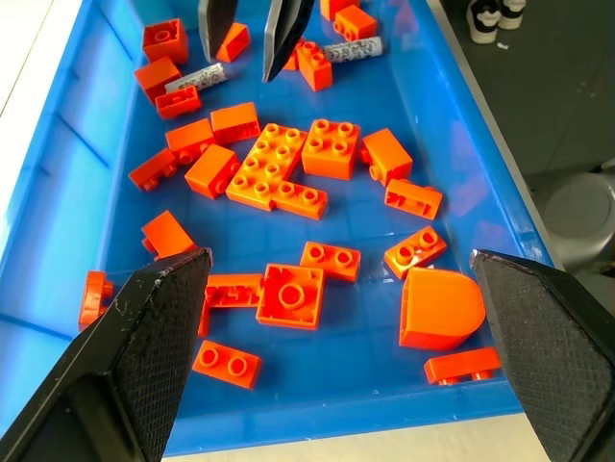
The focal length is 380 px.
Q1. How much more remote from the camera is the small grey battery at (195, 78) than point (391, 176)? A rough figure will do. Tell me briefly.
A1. Around 52 millimeters deeper.

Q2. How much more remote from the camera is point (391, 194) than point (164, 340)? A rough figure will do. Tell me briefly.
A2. Around 147 millimeters deeper.

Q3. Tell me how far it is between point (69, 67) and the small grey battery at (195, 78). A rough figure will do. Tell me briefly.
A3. 80 millimeters or so.

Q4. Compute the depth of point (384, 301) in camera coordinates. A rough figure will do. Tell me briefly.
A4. Close to 193 millimeters.

